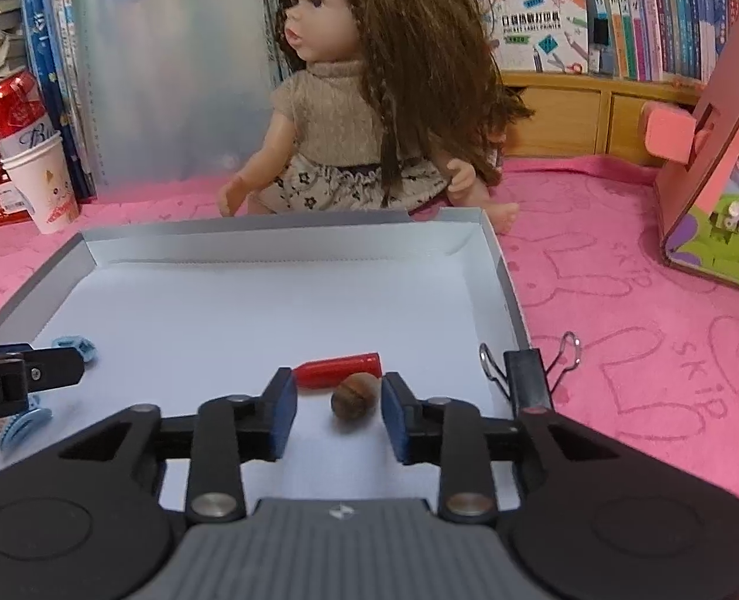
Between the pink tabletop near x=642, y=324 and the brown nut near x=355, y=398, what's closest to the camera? the brown nut
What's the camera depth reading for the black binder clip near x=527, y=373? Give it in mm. 155mm
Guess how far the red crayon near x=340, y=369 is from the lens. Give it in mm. 195mm
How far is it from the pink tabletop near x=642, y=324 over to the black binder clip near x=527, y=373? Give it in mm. 116mm
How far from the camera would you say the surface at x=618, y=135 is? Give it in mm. 359mm
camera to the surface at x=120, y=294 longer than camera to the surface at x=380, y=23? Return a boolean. true
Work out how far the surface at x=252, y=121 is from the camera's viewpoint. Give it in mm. 385mm
